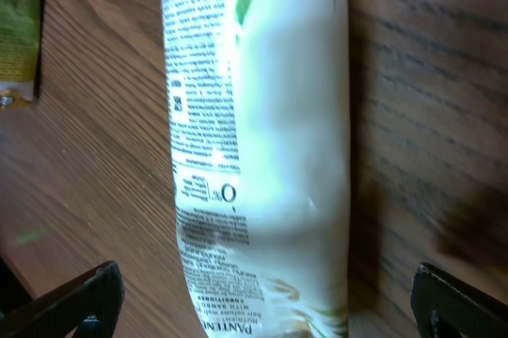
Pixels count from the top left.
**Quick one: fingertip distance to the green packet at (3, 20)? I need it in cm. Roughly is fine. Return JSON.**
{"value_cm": 21}

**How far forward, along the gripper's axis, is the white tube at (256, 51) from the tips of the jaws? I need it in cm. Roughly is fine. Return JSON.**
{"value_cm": 1}

